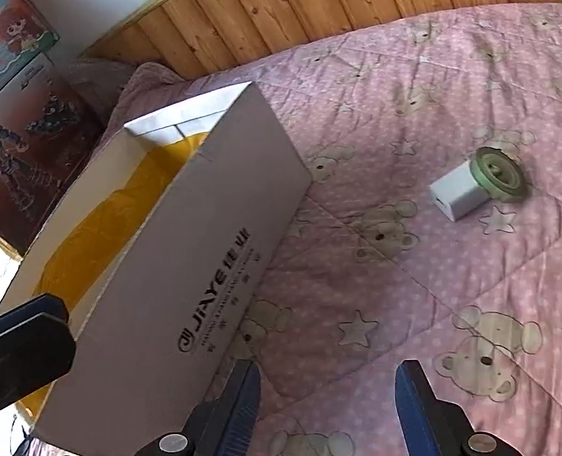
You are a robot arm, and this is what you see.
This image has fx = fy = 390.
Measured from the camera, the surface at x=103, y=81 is 0.90 meters away.
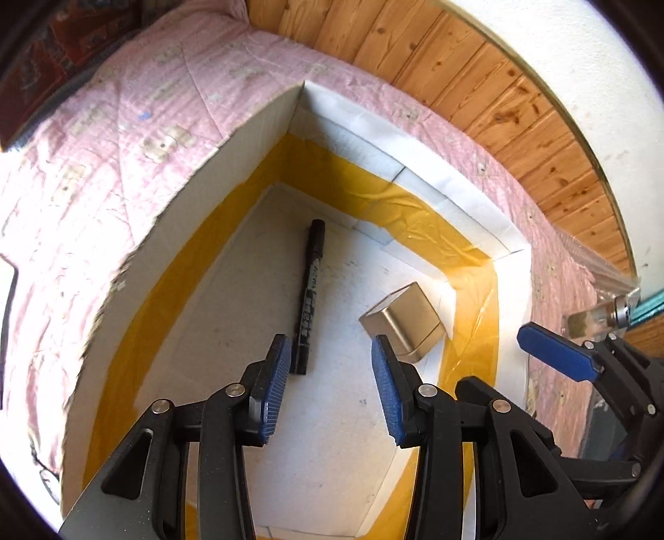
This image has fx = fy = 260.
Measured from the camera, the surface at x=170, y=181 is 0.20 meters away.
